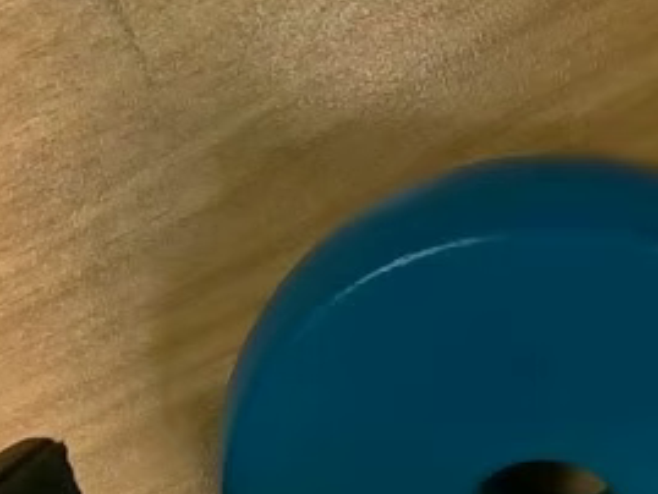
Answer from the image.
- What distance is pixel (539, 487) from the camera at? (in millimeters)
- 106 mm
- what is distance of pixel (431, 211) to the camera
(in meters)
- 0.089 m
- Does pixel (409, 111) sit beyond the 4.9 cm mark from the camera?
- Yes
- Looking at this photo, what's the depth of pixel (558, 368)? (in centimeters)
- 8.5 cm
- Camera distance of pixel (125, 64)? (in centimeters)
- 10.6 cm
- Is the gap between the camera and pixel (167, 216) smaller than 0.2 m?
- Yes
